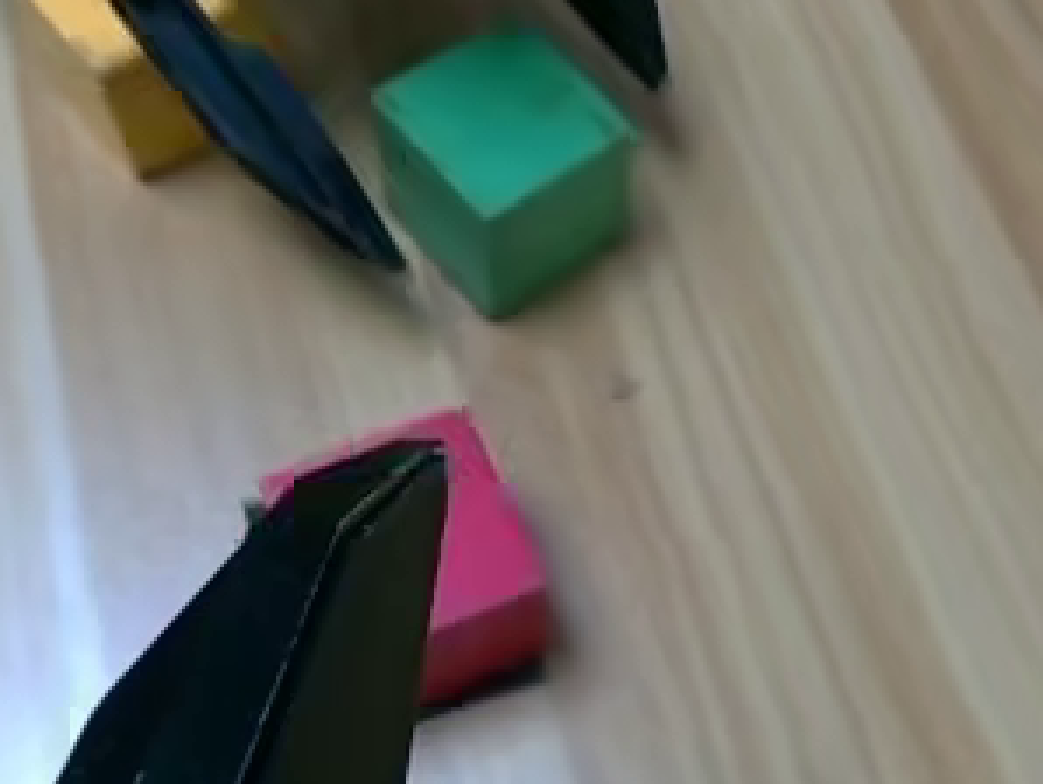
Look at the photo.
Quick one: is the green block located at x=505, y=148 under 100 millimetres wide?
yes
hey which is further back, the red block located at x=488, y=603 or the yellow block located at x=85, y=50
the yellow block
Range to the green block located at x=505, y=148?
roughly 292 millimetres
